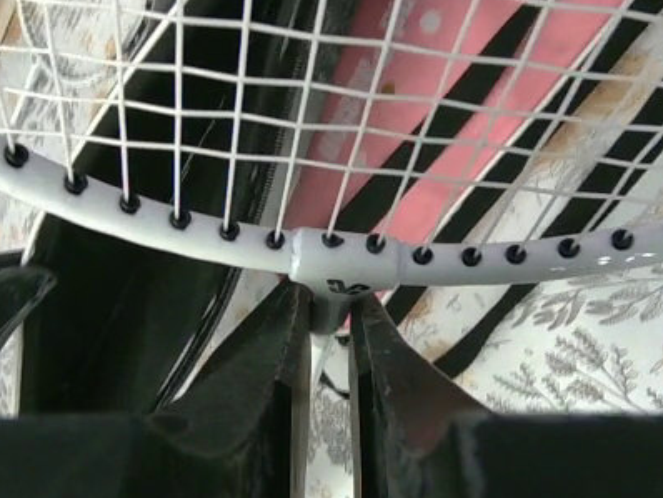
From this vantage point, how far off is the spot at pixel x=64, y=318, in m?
0.298 metres or so.
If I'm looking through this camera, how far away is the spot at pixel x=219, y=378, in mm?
Roughly 92 millimetres from the viewpoint.
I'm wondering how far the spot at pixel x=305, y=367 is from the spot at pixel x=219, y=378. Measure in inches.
Estimated: 1.0 inches.
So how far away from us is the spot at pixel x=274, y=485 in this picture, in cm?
Estimated at 6.9 centimetres.
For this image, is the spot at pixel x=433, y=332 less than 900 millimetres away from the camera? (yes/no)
Yes.
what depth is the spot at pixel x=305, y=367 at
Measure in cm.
I'd say 11.5 centimetres.
